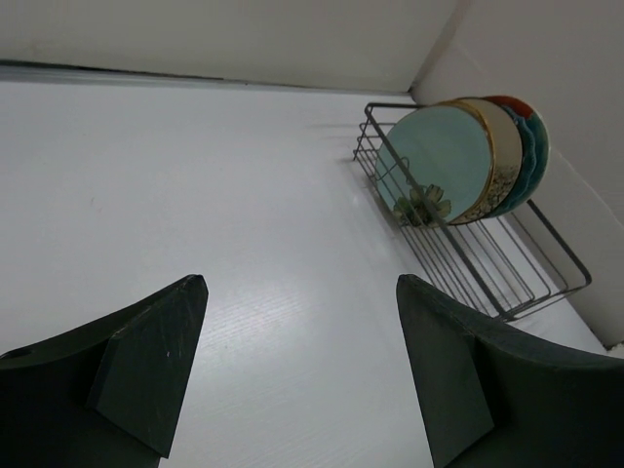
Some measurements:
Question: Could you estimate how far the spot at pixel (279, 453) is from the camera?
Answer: 15.3 in

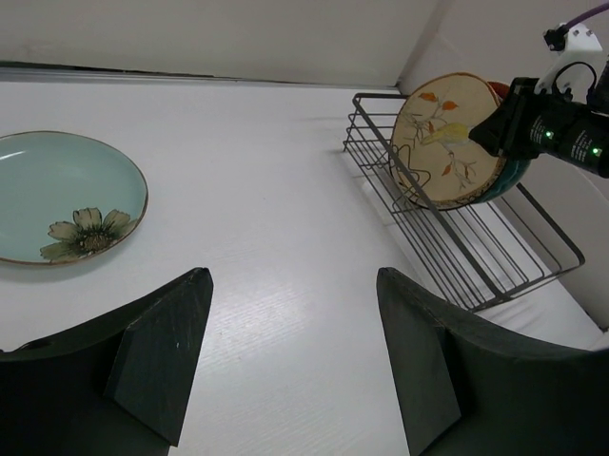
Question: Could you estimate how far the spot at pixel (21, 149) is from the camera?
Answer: 17.3 in

